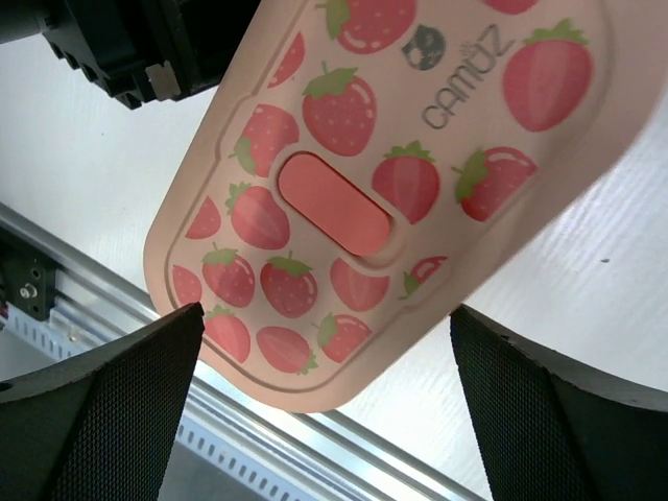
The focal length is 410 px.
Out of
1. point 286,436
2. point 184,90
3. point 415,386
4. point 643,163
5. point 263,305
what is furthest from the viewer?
point 286,436

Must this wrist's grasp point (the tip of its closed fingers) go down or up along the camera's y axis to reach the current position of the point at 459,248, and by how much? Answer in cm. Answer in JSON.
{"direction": "up", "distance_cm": 2.2}

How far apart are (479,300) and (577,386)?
0.152 m

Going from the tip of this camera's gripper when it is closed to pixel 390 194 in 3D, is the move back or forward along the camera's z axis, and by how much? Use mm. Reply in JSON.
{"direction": "back", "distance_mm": 28}

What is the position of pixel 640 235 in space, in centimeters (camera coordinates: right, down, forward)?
(14.2, -0.9, 18.8)

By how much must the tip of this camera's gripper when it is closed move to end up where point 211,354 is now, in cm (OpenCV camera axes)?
(-4.8, 2.2, 2.3)

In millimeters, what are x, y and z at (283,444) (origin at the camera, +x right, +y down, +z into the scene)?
(-41, 154, 329)

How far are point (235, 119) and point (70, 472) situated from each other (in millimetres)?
100

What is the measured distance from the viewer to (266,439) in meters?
0.334

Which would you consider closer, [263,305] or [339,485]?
[263,305]

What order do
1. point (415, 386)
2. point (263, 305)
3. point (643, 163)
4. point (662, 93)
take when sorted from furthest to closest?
point (415, 386) > point (643, 163) > point (263, 305) > point (662, 93)

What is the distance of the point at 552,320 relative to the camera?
0.712 ft

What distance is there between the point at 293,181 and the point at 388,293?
0.047 meters

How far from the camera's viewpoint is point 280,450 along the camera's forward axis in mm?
333

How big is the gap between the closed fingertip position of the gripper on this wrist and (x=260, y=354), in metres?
0.035

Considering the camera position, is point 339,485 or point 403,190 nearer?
point 403,190

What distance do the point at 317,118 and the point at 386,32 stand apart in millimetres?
29

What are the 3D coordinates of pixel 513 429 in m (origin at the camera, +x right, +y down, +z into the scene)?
(0.044, 0.043, 0.099)

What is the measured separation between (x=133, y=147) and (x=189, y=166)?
16.1 cm

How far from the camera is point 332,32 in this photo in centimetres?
11.0

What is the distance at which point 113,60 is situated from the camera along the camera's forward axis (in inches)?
3.88

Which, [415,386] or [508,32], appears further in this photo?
[415,386]

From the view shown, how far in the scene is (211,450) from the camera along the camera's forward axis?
0.366 metres

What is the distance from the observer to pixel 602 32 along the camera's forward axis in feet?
0.308

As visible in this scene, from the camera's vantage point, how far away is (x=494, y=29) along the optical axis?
0.099m

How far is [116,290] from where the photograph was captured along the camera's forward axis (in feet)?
1.088

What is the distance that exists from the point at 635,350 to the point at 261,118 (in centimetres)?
21.6
